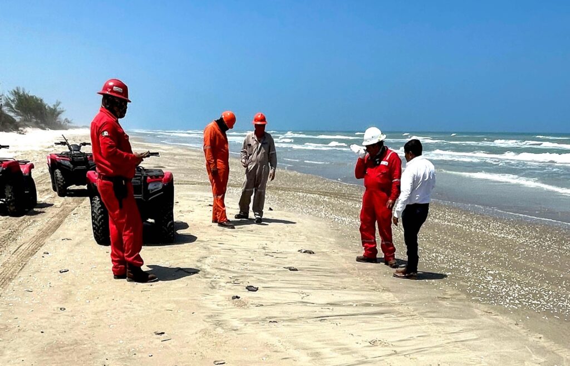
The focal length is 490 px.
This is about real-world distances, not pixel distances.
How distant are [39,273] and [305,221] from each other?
16.3 feet

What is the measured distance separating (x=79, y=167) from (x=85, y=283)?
6.50 meters

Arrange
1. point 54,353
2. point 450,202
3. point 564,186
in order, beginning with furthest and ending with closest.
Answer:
point 564,186 → point 450,202 → point 54,353

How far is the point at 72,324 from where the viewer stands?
153 inches

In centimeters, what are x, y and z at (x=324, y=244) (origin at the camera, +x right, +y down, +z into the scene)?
(59, 91, 726)

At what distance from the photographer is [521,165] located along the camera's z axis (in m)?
24.0

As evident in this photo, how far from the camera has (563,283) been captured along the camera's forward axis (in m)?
5.77

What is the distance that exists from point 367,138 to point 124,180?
2.81 meters

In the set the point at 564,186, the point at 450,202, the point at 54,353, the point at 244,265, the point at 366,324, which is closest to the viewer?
the point at 54,353

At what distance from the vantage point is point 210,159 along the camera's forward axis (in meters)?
7.64

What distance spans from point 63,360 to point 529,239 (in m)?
7.39

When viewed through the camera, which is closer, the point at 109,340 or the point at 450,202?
the point at 109,340

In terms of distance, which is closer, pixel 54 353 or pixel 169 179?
pixel 54 353

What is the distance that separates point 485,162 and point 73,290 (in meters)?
24.1

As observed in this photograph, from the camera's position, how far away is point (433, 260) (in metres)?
6.68

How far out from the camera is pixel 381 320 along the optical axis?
427 cm

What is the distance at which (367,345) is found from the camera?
12.2 ft

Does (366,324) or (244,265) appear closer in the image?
(366,324)

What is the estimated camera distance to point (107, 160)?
454 cm

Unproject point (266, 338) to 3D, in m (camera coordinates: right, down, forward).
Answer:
(-0.14, 1.20, 3.75)

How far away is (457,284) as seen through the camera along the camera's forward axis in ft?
18.3

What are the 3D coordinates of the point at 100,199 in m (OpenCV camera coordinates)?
(-2.32, 0.20, 6.11)

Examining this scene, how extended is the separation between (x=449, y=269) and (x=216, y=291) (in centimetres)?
316
